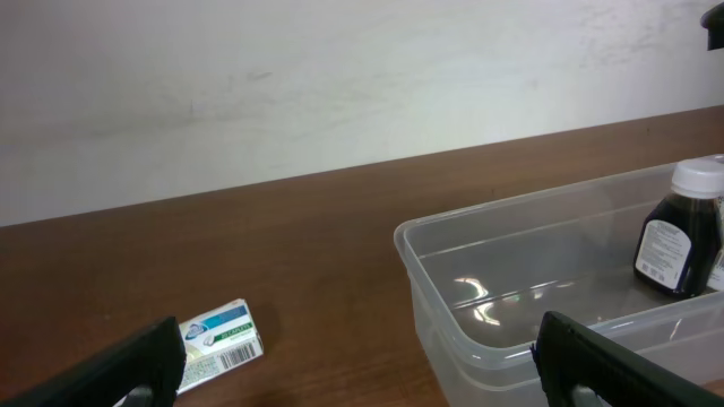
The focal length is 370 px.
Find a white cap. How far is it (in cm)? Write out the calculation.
Position in the image: (697, 181)
Endpoints: (697, 158), (697, 198)
Size in the image = 198 - 158 = 40 px
Real size: about 3.1 cm
Depth = focal length * real size / size in the image = 370 * 3.1 / 40 = 28.7 cm
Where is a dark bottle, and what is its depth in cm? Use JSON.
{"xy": [680, 241], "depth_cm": 28.6}
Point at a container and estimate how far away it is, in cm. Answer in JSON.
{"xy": [526, 254], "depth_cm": 31.7}
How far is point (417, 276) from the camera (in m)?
0.237
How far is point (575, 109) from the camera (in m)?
0.656
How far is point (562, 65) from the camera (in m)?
0.615
